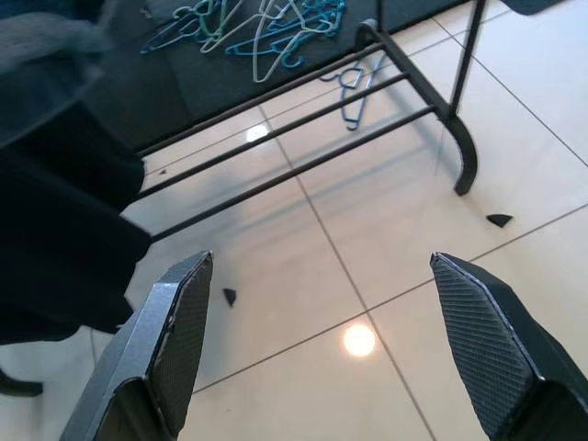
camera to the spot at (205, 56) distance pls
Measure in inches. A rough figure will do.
44 in.

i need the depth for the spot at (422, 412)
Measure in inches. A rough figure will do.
24 in.

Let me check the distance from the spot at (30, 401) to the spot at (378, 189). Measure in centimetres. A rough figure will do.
82 cm.

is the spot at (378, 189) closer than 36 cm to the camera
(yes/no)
No.

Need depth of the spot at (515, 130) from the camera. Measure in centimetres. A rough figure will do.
84 cm.

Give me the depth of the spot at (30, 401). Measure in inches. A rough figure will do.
28 in.

